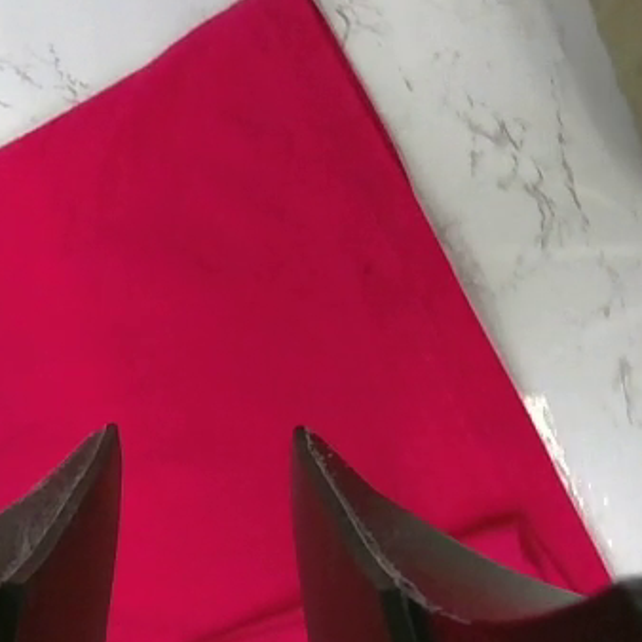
The brighter red cloth t-shirt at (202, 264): still ahead of the fingertips after they advance 20 cm in the direction they face? no
